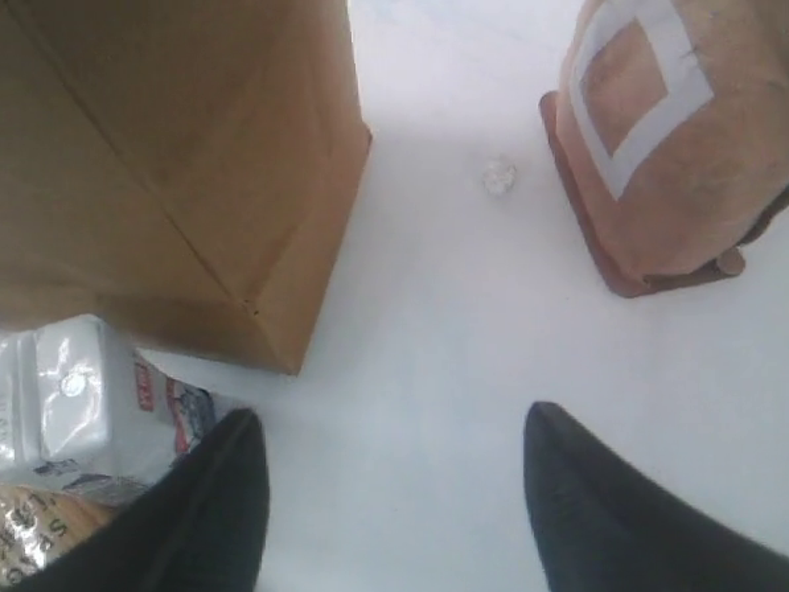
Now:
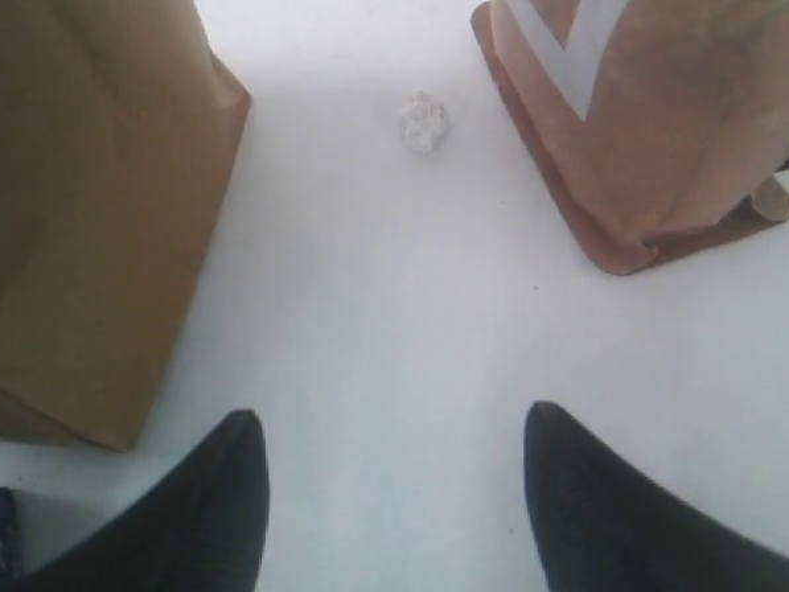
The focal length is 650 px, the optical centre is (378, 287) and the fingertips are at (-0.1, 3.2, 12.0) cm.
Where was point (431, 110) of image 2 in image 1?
[507, 168]
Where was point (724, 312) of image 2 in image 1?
[690, 330]
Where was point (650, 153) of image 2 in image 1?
[653, 229]
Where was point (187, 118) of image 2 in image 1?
[346, 159]
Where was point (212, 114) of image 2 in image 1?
[355, 153]
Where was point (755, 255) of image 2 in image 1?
[714, 295]
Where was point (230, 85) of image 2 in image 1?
[364, 130]
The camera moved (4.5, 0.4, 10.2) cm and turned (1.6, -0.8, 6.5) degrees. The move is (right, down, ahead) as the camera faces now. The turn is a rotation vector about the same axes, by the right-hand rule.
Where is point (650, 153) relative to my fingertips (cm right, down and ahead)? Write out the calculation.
Same point in image 1: (653, 229)
Lens distortion: small
Without the rotation = (653, 229) rotated by (-1.6, 0.8, -6.5) degrees = (656, 216)
Disparity in y = 216 - 153 = 63 px
Pixels from centre = 216 - 287 = -71 px
Depth = (focal length * move down - pixels from centre * move ahead) / disparity = (650 * 0.4 - (-71) * 10.2) / 63 = (260 - (-724.2)) / 63 = 984.2 / 63 = 15.6 cm
Right of the camera = (x - centre x) * depth / focal length = (650 - 378) * 15.6 / 650 = 6.5 cm
Down from the camera = (y - centre y) * depth / focal length = (153 - 287) * 15.6 / 650 = -3.2 cm
From the fingertips = (right, down, depth) - fingertips = (6.5, -3.2, 15.6) - (-0.1, 3.2, 12.0) = (6.6, -6.4, 3.6) cm
Between the fingers? no
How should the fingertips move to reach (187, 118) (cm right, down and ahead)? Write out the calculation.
Same point in image 1: (346, 159)
Lens distortion: small
Without the rotation = (346, 159) rotated by (-1.6, 0.8, -6.5) degrees = (342, 182)
Disparity in x = 342 - 187 = 155 px
Pixels from centre = 342 - 378 = -36 px
Depth = (focal length * move right - pixels from centre * move ahead) / disparity = (650 * 4.5 - (-36) * 10.2) / 155 = (2925 - (-367.2)) / 155 = 3292.2 / 155 = 21.2 cm
Right of the camera = (x - centre x) * depth / focal length = (187 - 378) * 21.2 / 650 = -6.2 cm
Down from the camera = (y - centre y) * depth / focal length = (118 - 287) * 21.2 / 650 = -5.5 cm
From the fingertips = (right, down, depth) - fingertips = (-6.2, -5.5, 21.2) - (-0.1, 3.2, 12.0) = (-6.1, -8.7, 9.2) cm
Between the fingers? no
